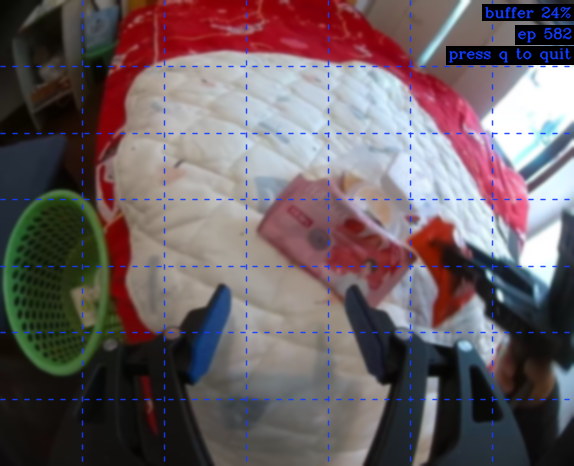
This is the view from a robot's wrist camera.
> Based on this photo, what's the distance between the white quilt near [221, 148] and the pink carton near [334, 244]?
14.3 cm
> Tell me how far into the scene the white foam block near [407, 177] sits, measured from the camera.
22.0 cm
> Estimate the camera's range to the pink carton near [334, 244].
18.0 cm
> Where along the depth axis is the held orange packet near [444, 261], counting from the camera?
16.2 cm
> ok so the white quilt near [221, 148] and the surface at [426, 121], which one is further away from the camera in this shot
the surface at [426, 121]
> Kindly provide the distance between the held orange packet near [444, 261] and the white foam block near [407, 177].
10.4 cm
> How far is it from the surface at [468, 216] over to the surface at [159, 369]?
51.2 cm
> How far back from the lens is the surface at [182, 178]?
18.4 cm
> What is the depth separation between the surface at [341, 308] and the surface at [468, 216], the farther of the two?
17.2 cm
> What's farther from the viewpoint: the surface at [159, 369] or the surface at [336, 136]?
the surface at [336, 136]
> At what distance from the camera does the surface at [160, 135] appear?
20.3 cm
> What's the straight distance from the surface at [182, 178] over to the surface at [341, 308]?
18.0 cm
